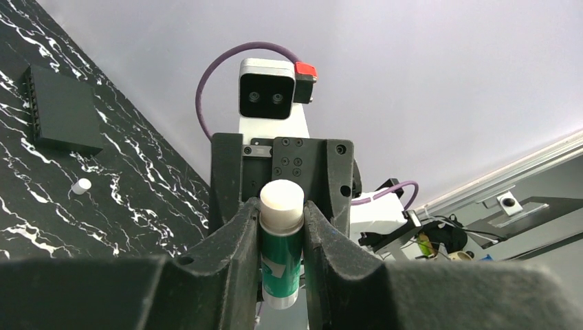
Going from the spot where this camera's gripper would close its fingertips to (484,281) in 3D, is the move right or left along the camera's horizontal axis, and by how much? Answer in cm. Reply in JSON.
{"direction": "right", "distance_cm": 2.4}

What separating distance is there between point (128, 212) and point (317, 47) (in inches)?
20.79

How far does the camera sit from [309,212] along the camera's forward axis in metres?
0.121

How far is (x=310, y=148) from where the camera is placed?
0.750ft

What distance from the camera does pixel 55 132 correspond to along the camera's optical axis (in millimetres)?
490

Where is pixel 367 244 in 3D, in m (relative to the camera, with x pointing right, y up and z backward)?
(0.144, -0.136, -0.526)

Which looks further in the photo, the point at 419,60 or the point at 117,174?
the point at 419,60

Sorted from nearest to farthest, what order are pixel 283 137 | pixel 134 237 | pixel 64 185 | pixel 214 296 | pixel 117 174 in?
pixel 214 296 < pixel 283 137 < pixel 64 185 < pixel 134 237 < pixel 117 174

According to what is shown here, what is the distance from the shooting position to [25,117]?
486 millimetres

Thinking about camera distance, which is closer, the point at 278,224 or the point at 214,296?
the point at 214,296

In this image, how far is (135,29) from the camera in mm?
687

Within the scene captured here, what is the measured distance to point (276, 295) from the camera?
5.62 inches

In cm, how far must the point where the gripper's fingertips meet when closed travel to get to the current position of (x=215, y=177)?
6.7

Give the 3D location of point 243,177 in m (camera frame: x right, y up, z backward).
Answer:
(-0.032, -0.007, -0.227)

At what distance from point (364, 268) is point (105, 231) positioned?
1.801ft

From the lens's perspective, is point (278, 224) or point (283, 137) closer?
point (278, 224)

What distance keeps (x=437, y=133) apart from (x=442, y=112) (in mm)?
55

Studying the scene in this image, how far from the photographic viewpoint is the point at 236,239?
0.093 m

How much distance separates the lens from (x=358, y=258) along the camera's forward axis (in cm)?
7.7

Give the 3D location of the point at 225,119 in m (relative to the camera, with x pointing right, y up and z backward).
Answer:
(-0.158, 0.126, -0.771)

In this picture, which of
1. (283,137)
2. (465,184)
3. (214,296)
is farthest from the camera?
(465,184)

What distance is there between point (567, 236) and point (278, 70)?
3139mm

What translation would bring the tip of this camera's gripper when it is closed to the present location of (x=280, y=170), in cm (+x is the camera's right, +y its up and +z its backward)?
(-0.2, 1.6, -7.5)

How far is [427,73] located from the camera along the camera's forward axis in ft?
2.230

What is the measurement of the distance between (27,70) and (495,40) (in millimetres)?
922

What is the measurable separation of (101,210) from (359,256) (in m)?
0.557

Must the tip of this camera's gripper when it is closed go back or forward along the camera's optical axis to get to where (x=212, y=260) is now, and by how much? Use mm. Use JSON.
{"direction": "back", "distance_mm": 74}
